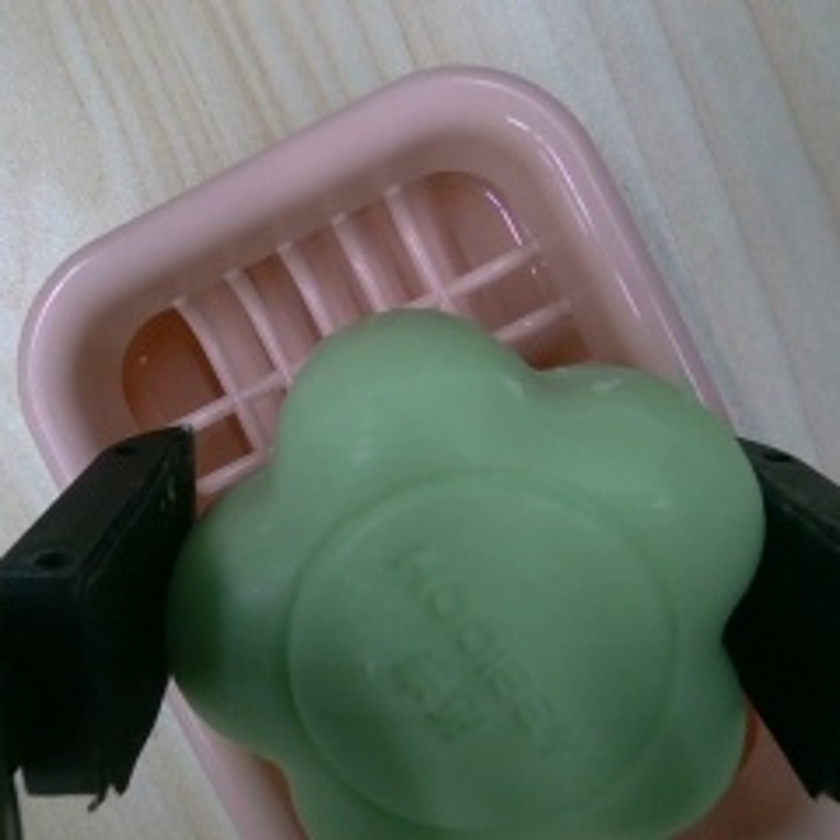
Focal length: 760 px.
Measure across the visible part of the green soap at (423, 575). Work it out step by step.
Real size ≈ 5.7 cm
Opposite edges: (176, 575), (750, 575)
Size in the image = 750 − 176 = 574 px
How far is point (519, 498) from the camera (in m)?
0.07
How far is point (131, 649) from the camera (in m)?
0.07
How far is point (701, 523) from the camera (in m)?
0.07
